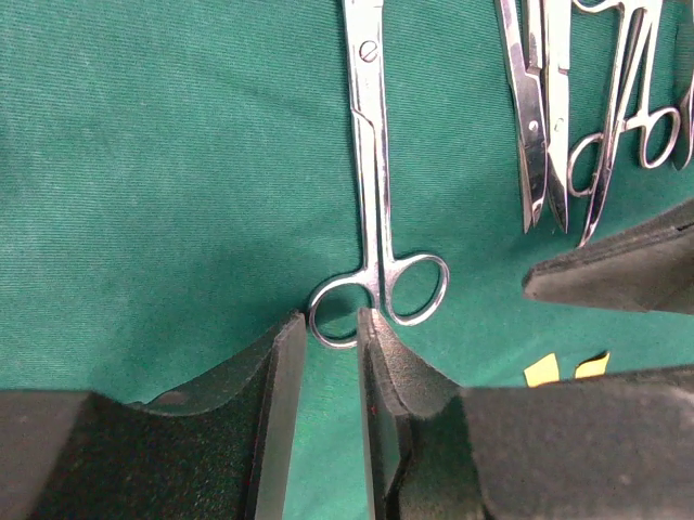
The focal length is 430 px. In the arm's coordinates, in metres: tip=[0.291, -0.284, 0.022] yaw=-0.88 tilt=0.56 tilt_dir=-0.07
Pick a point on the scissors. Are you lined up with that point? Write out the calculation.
Scissors: at (380, 270)
Spot straight below the gripper: (326, 312)
Error right in the image ≈ 0.020 m
Error up in the image ≈ 0.013 m
Image right, in the arm's axes = (cos(yaw), sin(yaw)) = (cos(-0.88), sin(-0.88)) = (0.637, -0.771)
Image up, in the arm's axes = (-sin(yaw), cos(yaw)) = (0.771, 0.637)
Move = error right × image right + error up × image up = 0.020 × (0.637, -0.771) + 0.013 × (0.771, 0.637) = (0.023, -0.007) m
New position = tip + move = (0.291, -0.284) + (0.023, -0.007) = (0.314, -0.291) m
Length of the move = √(0.023² + (-0.007)²) = 0.024 m
Lined up (within 0.02 m)? 0.024 ≥ 0.02, so no
